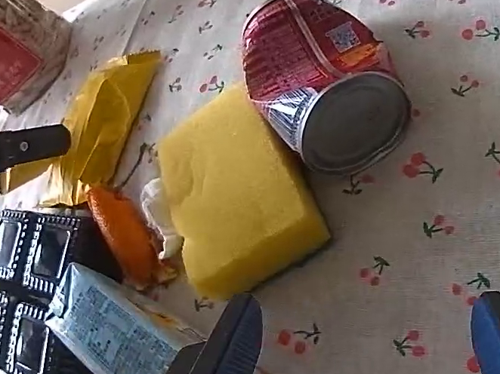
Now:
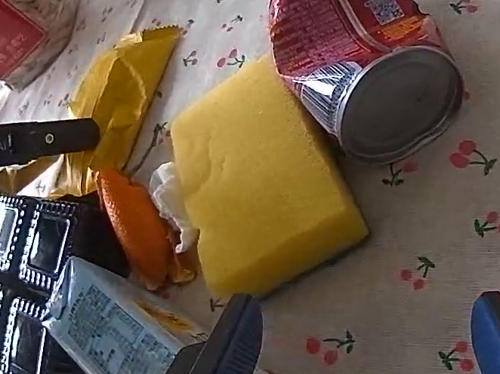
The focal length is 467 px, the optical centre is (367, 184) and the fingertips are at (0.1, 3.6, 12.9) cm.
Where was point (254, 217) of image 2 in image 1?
[230, 225]
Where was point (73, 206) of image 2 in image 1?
[73, 219]
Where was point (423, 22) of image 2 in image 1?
[376, 49]
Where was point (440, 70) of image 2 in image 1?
[389, 92]
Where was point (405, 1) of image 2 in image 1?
[361, 31]
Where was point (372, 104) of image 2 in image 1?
[330, 124]
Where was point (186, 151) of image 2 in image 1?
[171, 169]
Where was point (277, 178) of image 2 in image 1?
[250, 190]
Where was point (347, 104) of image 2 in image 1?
[306, 124]
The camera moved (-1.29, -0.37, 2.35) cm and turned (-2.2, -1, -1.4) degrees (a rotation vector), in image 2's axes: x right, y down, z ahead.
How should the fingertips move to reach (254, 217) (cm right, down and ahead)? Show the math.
In image 1: (230, 225)
Lens distortion: too large to triangulate
Depth by eye: about 16.1 cm
Right of the camera = (x - centre x) * depth / focal length = (254 - 367) * 16.1 / 467 = -3.9 cm
Down from the camera = (y - centre y) * depth / focal length = (217 - 184) * 16.1 / 467 = 1.1 cm
From the fingertips = (right, down, depth) - fingertips = (-3.9, 1.1, 16.1) - (0.1, 3.6, 12.9) = (-4.0, -2.5, 3.2) cm
Would closing now pinch that exact spot? no
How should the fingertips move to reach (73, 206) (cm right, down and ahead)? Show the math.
In image 1: (73, 219)
Lens distortion: too large to triangulate
Depth by eye: about 19.7 cm
Right of the camera: about -14.5 cm
Down from the camera: about 1.0 cm
From the fingertips = (right, down, depth) - fingertips = (-14.5, 1.0, 19.7) - (0.1, 3.6, 12.9) = (-14.6, -2.6, 6.8) cm
Would closing now pinch that exact spot? no
